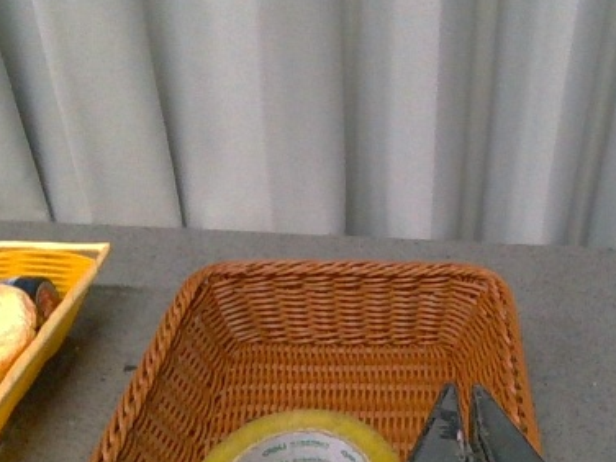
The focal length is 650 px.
pixel [598, 425] camera depth (cm)	42.7
pixel [94, 323] distance to camera (cm)	57.1
pixel [267, 120] vs pixel [606, 351] farther	pixel [267, 120]
farther object (pixel [298, 343] | pixel [335, 141])	pixel [335, 141]
pixel [41, 285] distance from viewpoint (cm)	53.0
pixel [598, 425] distance from pixel [267, 120] (cm)	38.1
